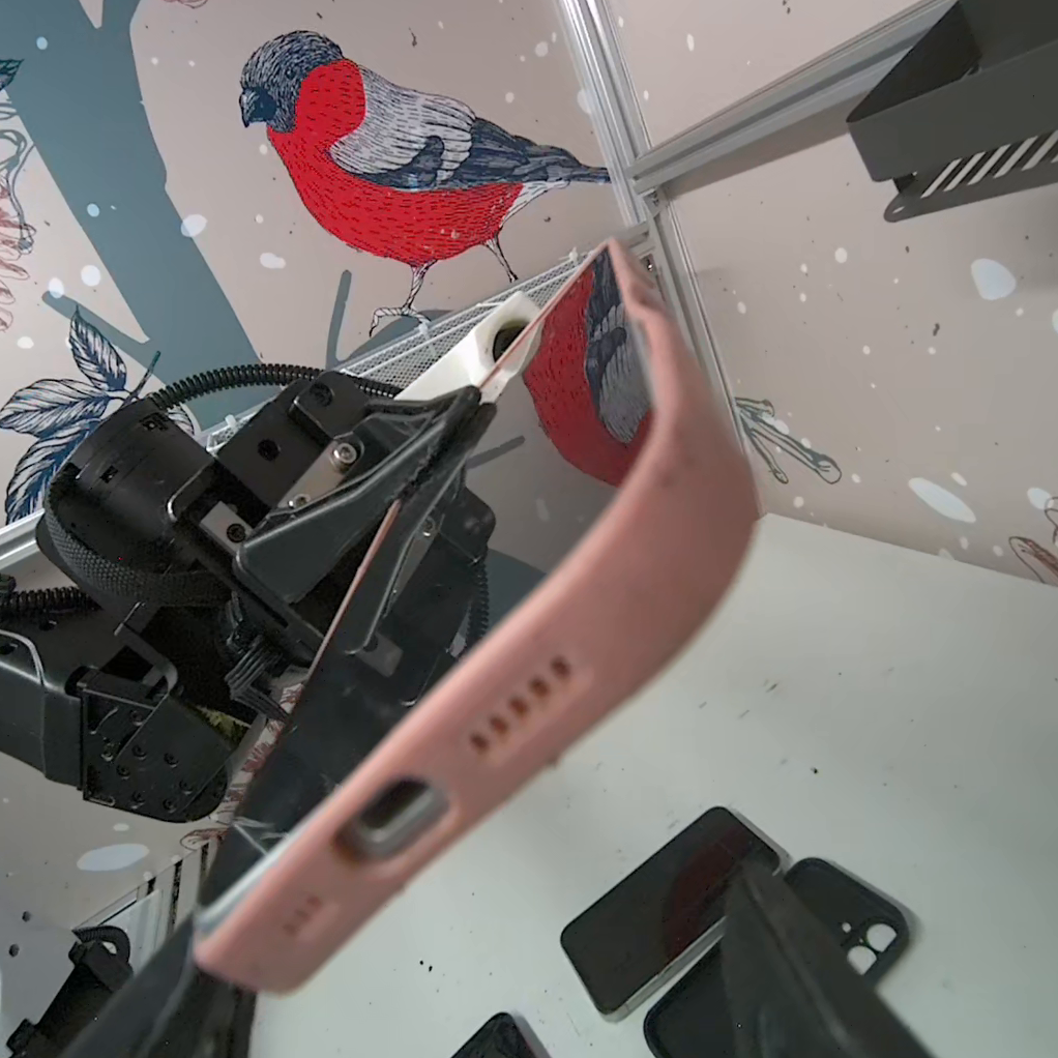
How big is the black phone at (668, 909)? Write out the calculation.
Real size: about 14.6 cm
Opposite edges: (582, 980), (759, 835)
Apparent size = sqrt((759 - 582)^2 + (980 - 835)^2) = 229 px
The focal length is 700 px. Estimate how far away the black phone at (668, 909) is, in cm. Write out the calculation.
Distance = focal length * real size / apparent size = 700 * 14.6 / 229 = 44.6 cm
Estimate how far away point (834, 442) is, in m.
0.745
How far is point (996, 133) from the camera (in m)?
0.328
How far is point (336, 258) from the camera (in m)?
0.725
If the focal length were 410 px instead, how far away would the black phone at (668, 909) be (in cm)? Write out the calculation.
Distance = focal length * real size / apparent size = 410 * 14.6 / 229 = 26.1 cm
